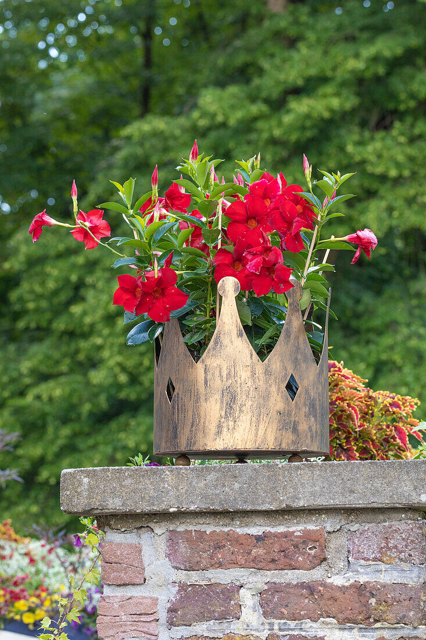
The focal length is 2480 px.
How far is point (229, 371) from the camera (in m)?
3.68
